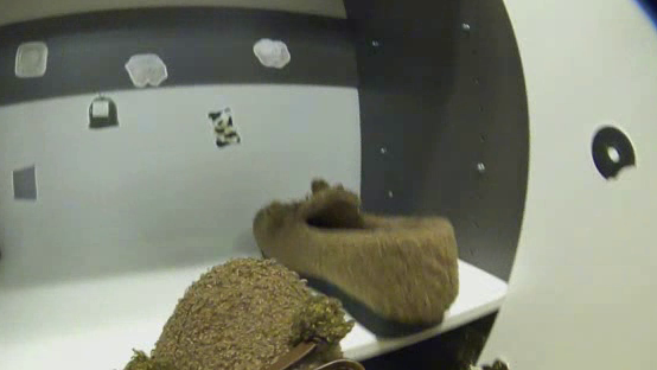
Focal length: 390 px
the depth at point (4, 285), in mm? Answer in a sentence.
In camera coordinates, point (4, 285) has a depth of 240 mm.
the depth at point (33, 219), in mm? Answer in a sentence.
In camera coordinates, point (33, 219) has a depth of 333 mm.
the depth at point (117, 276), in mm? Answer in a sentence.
In camera coordinates, point (117, 276) has a depth of 301 mm.
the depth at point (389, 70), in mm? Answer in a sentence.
In camera coordinates, point (389, 70) has a depth of 462 mm.
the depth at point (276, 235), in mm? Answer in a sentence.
In camera coordinates, point (276, 235) has a depth of 316 mm.
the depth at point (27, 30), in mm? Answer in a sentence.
In camera coordinates, point (27, 30) has a depth of 301 mm.
